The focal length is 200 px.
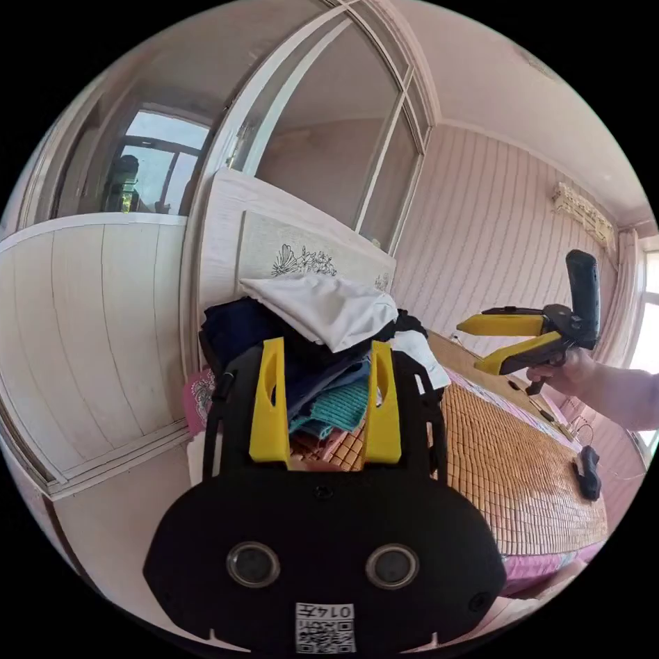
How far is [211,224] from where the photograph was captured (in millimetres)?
431

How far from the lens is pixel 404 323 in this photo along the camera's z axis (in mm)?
1567

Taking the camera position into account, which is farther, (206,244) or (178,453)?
(178,453)

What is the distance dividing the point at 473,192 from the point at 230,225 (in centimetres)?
240.4

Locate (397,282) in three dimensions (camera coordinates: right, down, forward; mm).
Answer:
(778, -542, 2137)

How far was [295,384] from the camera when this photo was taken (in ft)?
0.935

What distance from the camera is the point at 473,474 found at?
39.4cm

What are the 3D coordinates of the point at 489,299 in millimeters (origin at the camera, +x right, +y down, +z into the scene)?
(1653, -321, 1607)

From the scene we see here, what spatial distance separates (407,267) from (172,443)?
8.176ft

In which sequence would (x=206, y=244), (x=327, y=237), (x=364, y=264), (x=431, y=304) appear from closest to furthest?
(x=206, y=244) → (x=327, y=237) → (x=364, y=264) → (x=431, y=304)

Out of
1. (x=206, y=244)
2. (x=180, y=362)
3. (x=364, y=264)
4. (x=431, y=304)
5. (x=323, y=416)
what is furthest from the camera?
(x=431, y=304)

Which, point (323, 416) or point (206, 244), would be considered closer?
point (323, 416)

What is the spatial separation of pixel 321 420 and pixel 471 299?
6.884 feet

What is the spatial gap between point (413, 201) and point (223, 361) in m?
2.450

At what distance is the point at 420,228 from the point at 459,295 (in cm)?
84.4

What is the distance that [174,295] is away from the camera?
0.535 meters

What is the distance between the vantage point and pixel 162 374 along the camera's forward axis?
0.606 m

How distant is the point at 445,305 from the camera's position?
1.885 m

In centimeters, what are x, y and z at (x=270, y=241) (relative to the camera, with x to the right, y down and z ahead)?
(-20.1, -29.9, 60.9)

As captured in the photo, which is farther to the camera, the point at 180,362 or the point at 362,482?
the point at 180,362

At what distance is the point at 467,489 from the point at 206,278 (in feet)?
3.098

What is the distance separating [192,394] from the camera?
47.0 cm

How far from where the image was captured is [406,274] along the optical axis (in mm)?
2063
